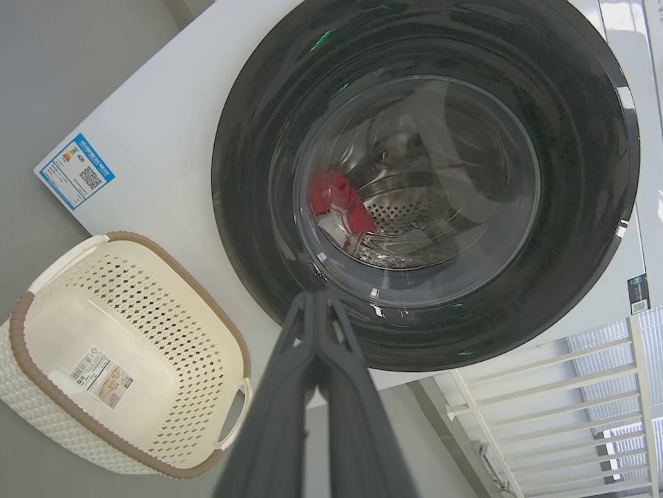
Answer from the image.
Q1. I'd like the distance from the camera to the spot at (14, 80). (Unit: centimeters)
A1. 47.8 cm

Q2. I'd like the distance from the camera to the spot at (313, 52). (Unit: centimeters)
A2. 31.2 cm

Q3. I'd like the distance from the camera to the spot at (528, 85). (Unit: centimeters)
A3. 31.4 cm

Q4. I'd like the distance from the camera to the spot at (459, 283). (Unit: centimeters)
A4. 47.4 cm

Q5. I'd like the distance from the camera to the spot at (576, 289). (Unit: centimeters)
A5. 40.1 cm

